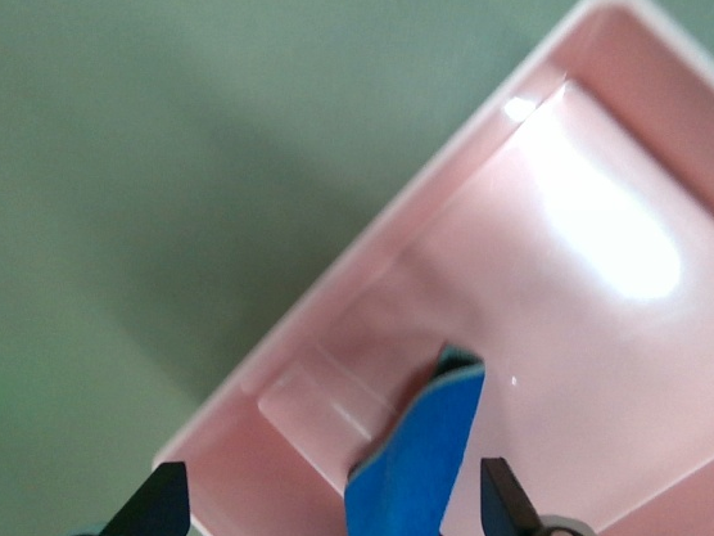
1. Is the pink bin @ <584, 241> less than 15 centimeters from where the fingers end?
nope
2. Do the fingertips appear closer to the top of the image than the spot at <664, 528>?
yep
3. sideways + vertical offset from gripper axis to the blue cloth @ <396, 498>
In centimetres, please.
3 to the right, then 7 down
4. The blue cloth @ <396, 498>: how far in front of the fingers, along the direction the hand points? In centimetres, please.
9
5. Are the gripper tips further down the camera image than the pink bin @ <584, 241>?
yep
